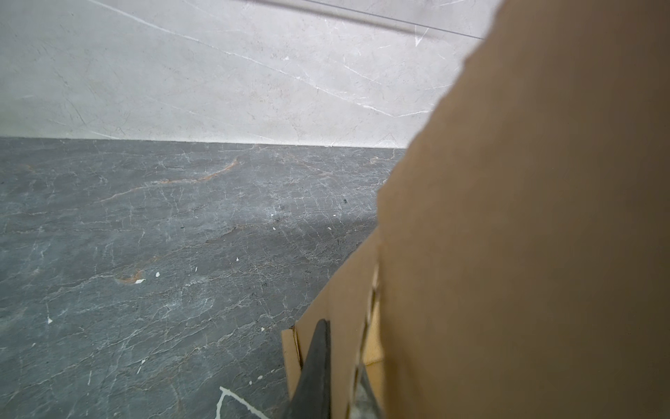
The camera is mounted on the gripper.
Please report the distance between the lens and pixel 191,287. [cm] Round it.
23cm

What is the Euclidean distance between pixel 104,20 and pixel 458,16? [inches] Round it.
23in

